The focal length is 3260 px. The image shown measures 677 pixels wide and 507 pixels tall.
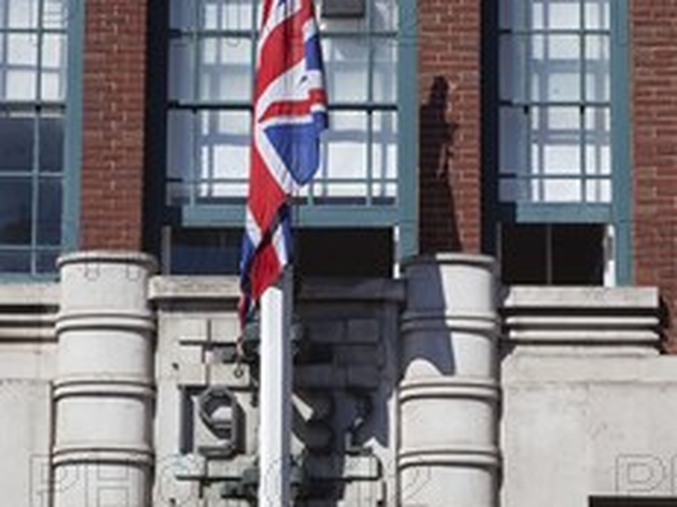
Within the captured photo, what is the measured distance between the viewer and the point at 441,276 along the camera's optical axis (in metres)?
20.4

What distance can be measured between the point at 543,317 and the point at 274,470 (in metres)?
2.10

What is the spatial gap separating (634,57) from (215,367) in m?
3.57

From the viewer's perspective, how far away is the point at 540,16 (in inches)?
860

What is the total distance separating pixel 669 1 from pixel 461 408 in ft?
10.8

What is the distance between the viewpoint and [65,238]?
21341 millimetres

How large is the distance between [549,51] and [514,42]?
24cm

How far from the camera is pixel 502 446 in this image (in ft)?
66.4

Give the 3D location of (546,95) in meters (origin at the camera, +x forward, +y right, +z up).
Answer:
(21.70, 1.38, 1.05)

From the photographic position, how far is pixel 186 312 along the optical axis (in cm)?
2043

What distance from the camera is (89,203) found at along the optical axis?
21.1 meters

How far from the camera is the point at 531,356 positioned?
810 inches

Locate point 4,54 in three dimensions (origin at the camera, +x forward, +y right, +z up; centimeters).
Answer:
(2180, -223, 133)

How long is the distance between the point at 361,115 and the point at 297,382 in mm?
2273

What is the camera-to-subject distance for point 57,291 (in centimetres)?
2061

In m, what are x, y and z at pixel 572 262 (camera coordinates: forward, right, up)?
(21.42, 1.54, -0.06)

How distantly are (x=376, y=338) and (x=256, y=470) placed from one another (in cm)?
117

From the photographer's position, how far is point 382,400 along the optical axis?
66.5ft
